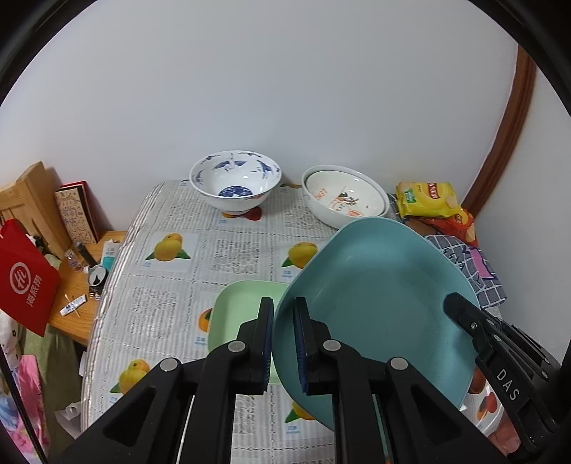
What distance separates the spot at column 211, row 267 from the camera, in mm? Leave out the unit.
348
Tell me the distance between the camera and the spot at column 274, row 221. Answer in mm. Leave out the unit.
439
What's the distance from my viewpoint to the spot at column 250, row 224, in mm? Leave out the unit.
426
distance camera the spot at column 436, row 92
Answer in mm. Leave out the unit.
330
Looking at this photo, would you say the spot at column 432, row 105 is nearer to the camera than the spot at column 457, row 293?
no
